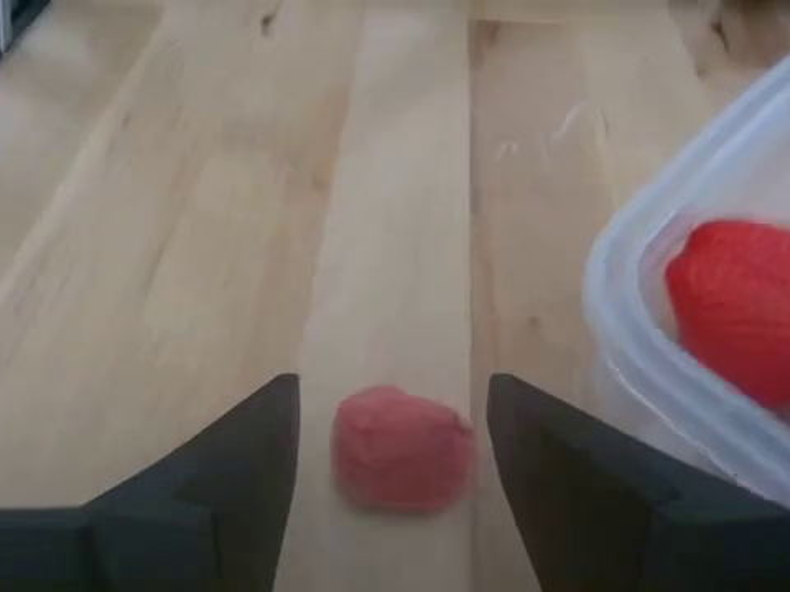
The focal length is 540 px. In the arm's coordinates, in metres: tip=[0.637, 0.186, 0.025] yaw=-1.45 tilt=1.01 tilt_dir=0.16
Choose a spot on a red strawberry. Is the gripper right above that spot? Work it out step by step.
Red strawberry: at (774, 293)
Spot straight below the gripper: (400, 428)
Error right in the picture ~ 0.079 m
Error up in the picture ~ 0.017 m
Picture right, in the arm's axes = (cos(yaw), sin(yaw)) = (cos(-1.45), sin(-1.45)) = (0.121, -0.993)
Picture up, in the arm's axes = (-sin(yaw), cos(yaw)) = (0.993, 0.121)
Move = error right * picture right + error up * picture up = 0.079 * (0.121, -0.993) + 0.017 * (0.993, 0.121) = (0.026, -0.076) m
Target = tip + move = (0.637, 0.186) + (0.026, -0.076) = (0.663, 0.110) m
Distance to move = sqrt(0.026**2 + (-0.076)**2) = 0.080 m
Lined up (within 0.02 m)? 0.080 >= 0.02, so no
